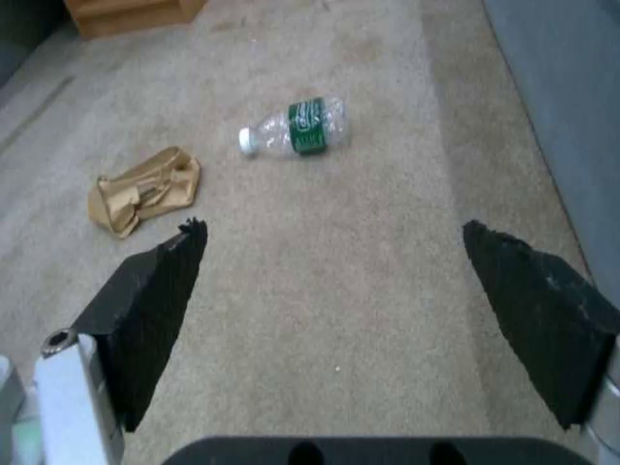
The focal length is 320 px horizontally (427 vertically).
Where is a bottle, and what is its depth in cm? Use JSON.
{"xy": [313, 124], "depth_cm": 49.3}
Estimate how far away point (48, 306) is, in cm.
45.7
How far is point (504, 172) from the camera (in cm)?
44.1
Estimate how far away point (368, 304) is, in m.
0.373
